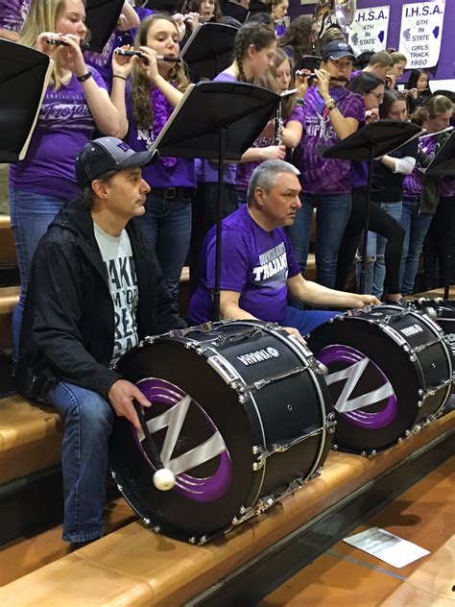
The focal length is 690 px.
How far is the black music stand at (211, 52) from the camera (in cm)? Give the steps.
Endpoints: (210, 22), (210, 80)
Actual size ≈ 29.6 cm
Size in pixels = 80 - 22 = 58 px
Distance from the camera = focal length × actual size / size in pixels = 690 × 29.6 / 58 = 352.1 cm
